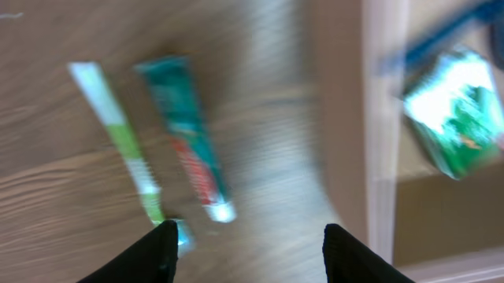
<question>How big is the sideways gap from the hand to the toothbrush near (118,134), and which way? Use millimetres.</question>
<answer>Left: 111 mm</answer>
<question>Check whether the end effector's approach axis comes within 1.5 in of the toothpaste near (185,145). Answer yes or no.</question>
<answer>No</answer>
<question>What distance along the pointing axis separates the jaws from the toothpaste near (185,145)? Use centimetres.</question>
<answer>10.9 cm</answer>
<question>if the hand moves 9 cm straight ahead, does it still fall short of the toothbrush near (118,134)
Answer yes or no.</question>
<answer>Yes</answer>
